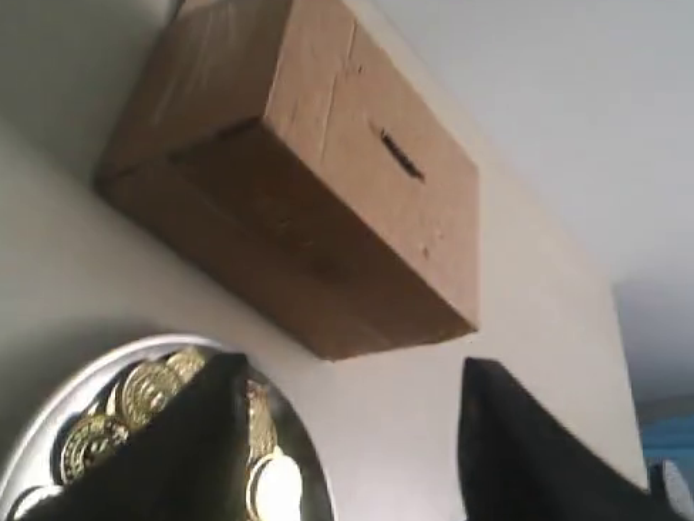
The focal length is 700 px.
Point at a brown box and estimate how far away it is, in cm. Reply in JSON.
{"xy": [275, 148], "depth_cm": 29.7}
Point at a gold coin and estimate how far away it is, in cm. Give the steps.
Location: (151, 386)
Edge pixels: (121, 415), (169, 368)
Size in the image = sqrt((169 - 121)**2 + (415 - 368)**2) = 67 px
Real size ~ 3.0 cm
Distance from the camera = focal length * real size / size in the image = 700 * 3.0 / 67 = 31.3 cm
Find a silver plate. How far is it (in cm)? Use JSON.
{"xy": [27, 466], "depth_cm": 26.3}
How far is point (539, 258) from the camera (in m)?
0.855
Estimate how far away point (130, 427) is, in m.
0.301
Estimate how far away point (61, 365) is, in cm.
29.7
